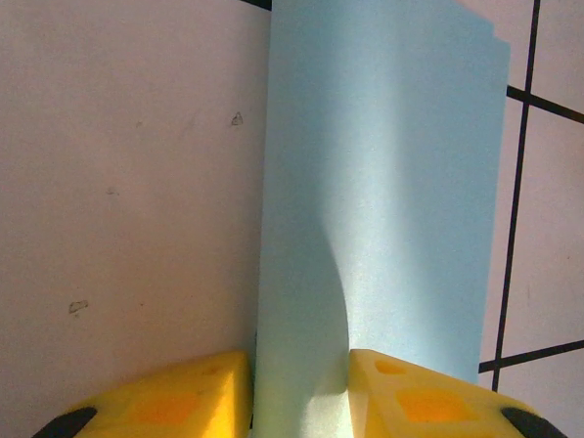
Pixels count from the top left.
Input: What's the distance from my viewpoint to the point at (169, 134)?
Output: 8 cm
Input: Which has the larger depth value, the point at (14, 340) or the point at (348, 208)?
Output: the point at (348, 208)
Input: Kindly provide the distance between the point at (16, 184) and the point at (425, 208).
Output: 10 cm
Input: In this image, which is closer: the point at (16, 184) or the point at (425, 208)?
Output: the point at (16, 184)
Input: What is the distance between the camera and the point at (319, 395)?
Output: 10 cm
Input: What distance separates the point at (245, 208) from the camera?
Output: 9 cm
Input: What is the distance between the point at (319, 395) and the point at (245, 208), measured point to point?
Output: 5 cm
